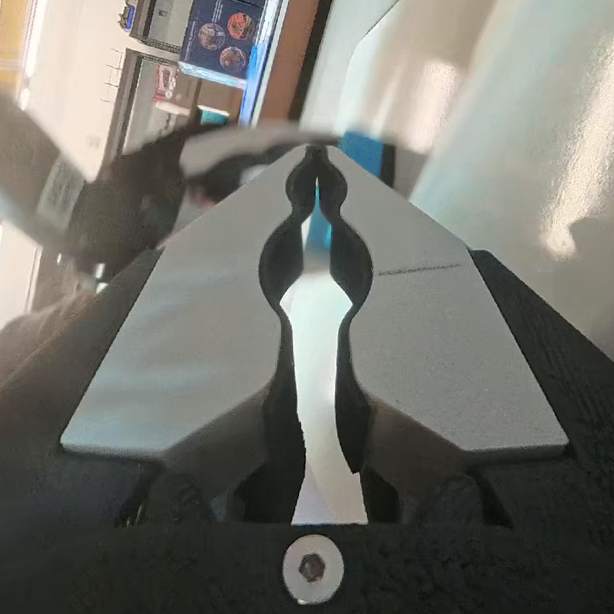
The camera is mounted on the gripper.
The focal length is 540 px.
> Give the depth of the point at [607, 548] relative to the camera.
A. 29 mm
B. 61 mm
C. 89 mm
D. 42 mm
B
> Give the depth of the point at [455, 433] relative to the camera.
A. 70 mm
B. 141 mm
A
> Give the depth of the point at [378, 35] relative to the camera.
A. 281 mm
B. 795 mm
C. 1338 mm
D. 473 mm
A
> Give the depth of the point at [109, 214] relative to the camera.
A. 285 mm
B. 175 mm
A
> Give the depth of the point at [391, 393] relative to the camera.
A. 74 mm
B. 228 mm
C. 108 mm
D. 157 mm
A
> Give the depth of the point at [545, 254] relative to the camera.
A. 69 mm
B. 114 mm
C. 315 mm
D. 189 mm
B
